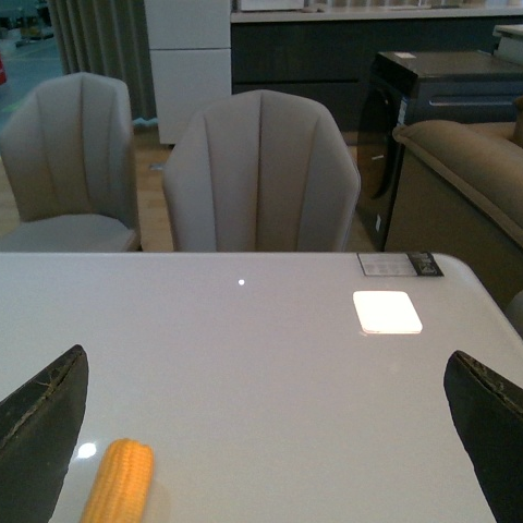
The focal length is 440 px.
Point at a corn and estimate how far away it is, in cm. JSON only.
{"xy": [118, 483], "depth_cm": 37.8}
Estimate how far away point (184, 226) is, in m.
1.030
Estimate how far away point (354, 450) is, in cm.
47.8
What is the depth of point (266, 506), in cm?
42.2
